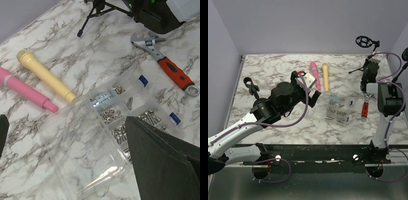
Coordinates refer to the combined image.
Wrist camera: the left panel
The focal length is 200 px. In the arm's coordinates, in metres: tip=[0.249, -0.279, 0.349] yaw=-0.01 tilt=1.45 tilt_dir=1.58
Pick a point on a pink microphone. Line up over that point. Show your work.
Pink microphone: at (21, 88)
Spot straight below the gripper: (96, 190)
Error right in the picture ≈ -0.186 m
Error up in the picture ≈ 0.250 m
Picture right, in the arm's axes = (cos(yaw), sin(yaw)) = (cos(-0.01), sin(-0.01)) = (1.000, -0.010)
Picture up, in the arm's axes = (-sin(yaw), cos(yaw)) = (0.010, 1.000)
Move = error right × picture right + error up × picture up = -0.186 × (1.000, -0.010) + 0.250 × (0.010, 1.000) = (-0.183, 0.252) m
New position = tip + move = (0.249, -0.279) + (-0.183, 0.252) = (0.066, -0.027) m
Length of the move = √((-0.183)² + 0.252²) = 0.311 m
Lined up already (within 0.02 m)? 0.311 ≥ 0.02, so no
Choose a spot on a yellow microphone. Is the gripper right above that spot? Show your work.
Yellow microphone: at (46, 76)
Spot straight below the gripper: (96, 190)
Error right in the picture ≈ -0.116 m
Error up in the picture ≈ 0.282 m
Picture right, in the arm's axes = (cos(yaw), sin(yaw)) = (cos(-0.01), sin(-0.01)) = (1.000, -0.010)
Picture up, in the arm's axes = (-sin(yaw), cos(yaw)) = (0.010, 1.000)
Move = error right × picture right + error up × picture up = -0.116 × (1.000, -0.010) + 0.282 × (0.010, 1.000) = (-0.113, 0.283) m
New position = tip + move = (0.249, -0.279) + (-0.113, 0.283) = (0.136, 0.004) m
Length of the move = √((-0.113)² + 0.283²) = 0.305 m
Lined up (within 0.02 m)? 0.305 ≥ 0.02, so no
